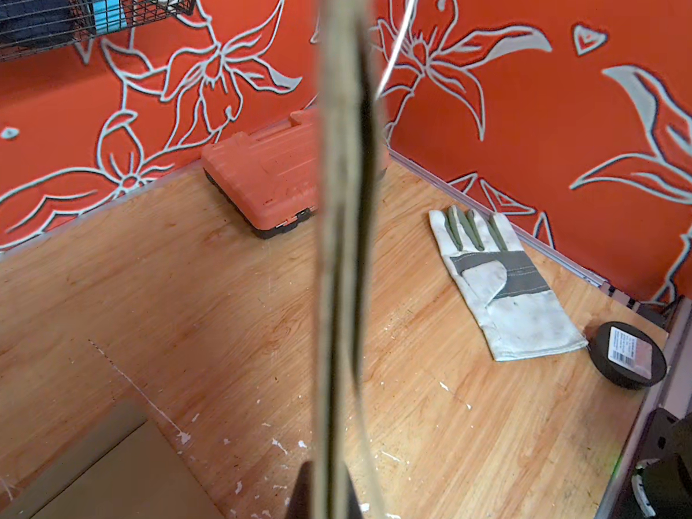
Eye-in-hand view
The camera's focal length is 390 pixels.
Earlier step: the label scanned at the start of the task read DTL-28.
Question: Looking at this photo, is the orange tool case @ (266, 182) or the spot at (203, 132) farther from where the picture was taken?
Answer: spot at (203, 132)

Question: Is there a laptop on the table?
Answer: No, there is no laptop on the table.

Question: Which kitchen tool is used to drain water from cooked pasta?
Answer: A colander

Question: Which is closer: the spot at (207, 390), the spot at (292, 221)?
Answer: spot at (207, 390)

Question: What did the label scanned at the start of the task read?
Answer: The label read DTL-28.

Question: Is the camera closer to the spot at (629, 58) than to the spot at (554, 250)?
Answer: Yes.

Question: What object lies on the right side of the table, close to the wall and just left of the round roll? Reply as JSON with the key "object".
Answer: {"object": "glove"}

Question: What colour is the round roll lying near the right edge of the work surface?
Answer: Black

